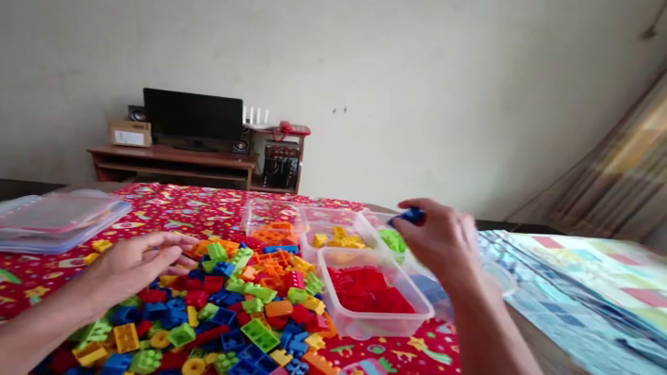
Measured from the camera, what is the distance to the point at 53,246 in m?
0.393

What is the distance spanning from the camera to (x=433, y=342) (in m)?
0.347

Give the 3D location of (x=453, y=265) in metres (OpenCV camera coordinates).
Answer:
(0.104, 0.091, 0.260)

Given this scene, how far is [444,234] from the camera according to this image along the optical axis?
0.929ft

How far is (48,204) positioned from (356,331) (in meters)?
0.572

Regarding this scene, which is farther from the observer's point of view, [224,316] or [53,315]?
[224,316]

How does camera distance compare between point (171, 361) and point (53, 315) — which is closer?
point (53, 315)

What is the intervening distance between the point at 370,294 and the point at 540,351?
9.50 inches

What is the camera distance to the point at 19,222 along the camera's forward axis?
39.6 centimetres

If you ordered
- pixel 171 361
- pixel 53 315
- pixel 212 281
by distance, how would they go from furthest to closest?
pixel 212 281
pixel 171 361
pixel 53 315

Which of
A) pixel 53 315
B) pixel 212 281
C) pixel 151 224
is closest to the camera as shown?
pixel 53 315

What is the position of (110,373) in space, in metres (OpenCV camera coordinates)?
(-0.196, 0.215, 0.207)

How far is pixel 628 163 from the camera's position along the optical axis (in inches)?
86.83

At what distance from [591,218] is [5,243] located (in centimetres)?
317.6

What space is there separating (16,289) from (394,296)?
492 millimetres

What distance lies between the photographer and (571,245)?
168.8 centimetres

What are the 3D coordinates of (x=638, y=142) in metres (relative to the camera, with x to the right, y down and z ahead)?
(1.810, -0.327, 2.097)

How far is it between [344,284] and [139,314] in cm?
26.8

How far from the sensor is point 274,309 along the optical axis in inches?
12.10

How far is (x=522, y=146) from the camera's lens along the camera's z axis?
89.93 inches

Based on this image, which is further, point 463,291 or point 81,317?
point 463,291

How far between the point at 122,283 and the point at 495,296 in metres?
0.308

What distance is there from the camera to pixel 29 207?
439 mm
